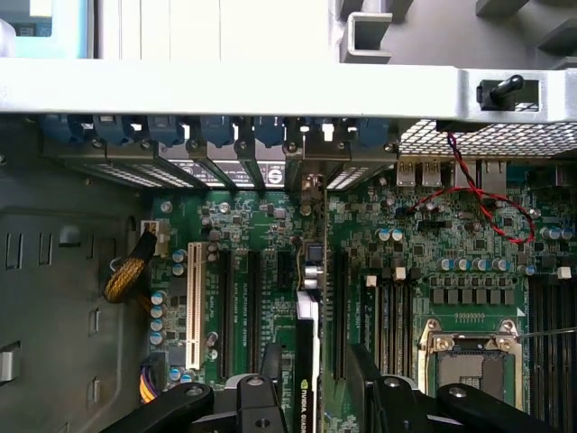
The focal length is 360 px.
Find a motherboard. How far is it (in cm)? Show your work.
Position in the image: (424, 286)
Edge pixels: (150, 321), (562, 290)
Apparent span = sqrt((562 - 150)^2 + (321 - 290)^2) = 413 px
Actual span: about 29.7 cm
Distance = focal length * actual span / apparent span = 360 * 29.7 / 413 = 25.9 cm
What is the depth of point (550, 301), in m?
0.256
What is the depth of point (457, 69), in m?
0.110
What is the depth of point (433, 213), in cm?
25.7
